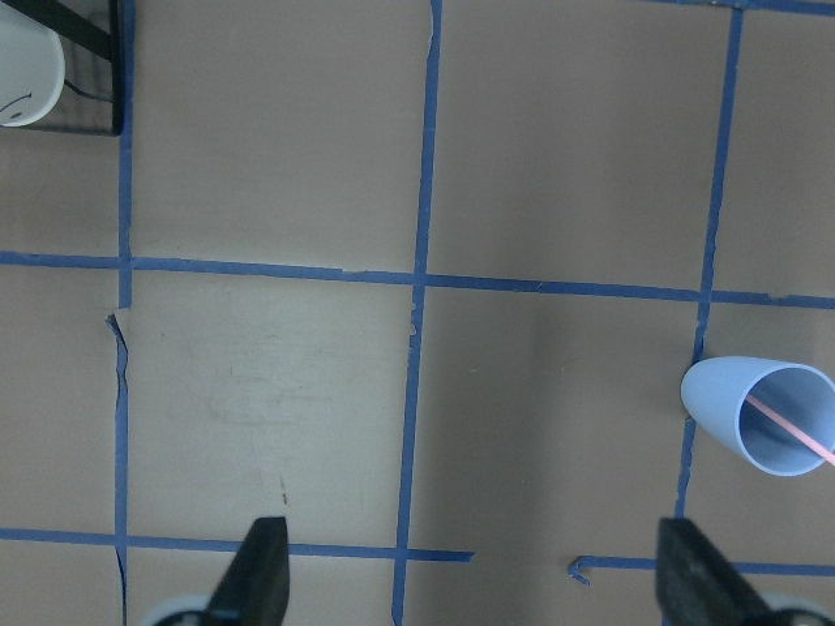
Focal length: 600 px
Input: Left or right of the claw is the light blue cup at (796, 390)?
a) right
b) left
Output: a
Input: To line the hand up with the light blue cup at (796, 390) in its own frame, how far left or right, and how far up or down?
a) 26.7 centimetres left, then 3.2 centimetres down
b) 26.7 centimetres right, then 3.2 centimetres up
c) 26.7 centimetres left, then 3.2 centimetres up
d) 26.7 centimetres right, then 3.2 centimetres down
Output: d
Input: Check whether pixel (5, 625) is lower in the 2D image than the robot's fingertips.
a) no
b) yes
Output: b
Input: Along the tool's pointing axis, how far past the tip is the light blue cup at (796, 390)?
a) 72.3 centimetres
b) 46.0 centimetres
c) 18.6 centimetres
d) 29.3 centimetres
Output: d
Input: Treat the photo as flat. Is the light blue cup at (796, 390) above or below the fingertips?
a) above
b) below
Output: a
